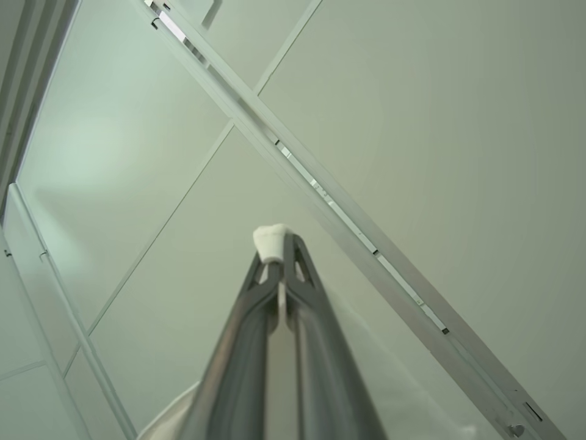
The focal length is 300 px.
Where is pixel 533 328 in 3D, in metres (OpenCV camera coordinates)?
(0.372, 0.168, 0.479)

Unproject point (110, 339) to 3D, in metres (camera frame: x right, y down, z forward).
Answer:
(-0.587, 0.386, 0.920)

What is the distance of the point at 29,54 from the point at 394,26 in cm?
116.2

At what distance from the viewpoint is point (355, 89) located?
0.59 metres

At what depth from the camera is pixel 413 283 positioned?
560 millimetres

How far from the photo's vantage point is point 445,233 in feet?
1.75

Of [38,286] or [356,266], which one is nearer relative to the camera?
[356,266]

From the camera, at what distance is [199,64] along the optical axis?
27.37 inches

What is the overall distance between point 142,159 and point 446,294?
30.83 inches

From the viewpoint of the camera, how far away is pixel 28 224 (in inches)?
41.70

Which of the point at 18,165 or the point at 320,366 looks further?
the point at 18,165

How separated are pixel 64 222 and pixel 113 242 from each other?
11.13 inches

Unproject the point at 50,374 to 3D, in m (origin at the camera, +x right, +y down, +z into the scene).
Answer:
(-0.826, 0.531, 0.944)

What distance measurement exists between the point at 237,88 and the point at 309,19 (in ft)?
0.69

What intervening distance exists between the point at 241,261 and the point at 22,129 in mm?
1053

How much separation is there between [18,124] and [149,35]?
73.9 cm

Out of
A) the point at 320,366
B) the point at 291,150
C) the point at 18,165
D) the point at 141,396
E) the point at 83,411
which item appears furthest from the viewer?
the point at 18,165

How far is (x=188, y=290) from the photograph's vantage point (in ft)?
2.52

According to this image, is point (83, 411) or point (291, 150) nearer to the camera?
point (291, 150)

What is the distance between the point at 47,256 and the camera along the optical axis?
1027 millimetres

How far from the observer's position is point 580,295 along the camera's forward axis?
450 millimetres

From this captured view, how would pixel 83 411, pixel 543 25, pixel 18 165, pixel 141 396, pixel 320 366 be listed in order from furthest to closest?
pixel 18 165
pixel 83 411
pixel 141 396
pixel 543 25
pixel 320 366

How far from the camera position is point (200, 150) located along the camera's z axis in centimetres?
71.2
